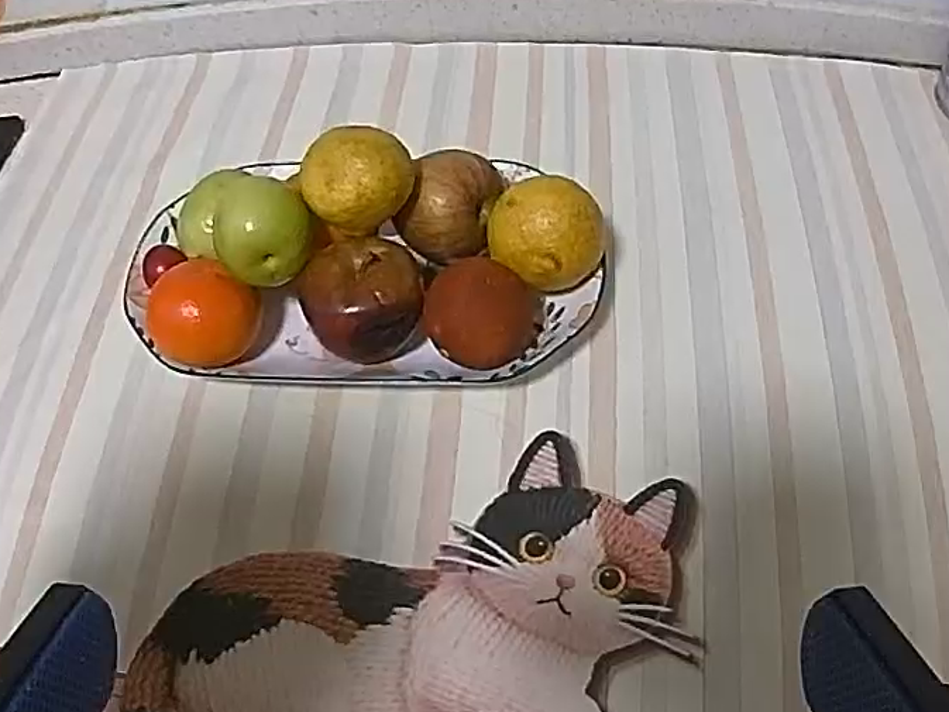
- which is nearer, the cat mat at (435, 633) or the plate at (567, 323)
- the cat mat
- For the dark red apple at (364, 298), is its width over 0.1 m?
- no
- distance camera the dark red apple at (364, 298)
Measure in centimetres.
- I'd say 42.1 cm.
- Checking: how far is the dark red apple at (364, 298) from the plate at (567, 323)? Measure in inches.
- I get 4.2 in.
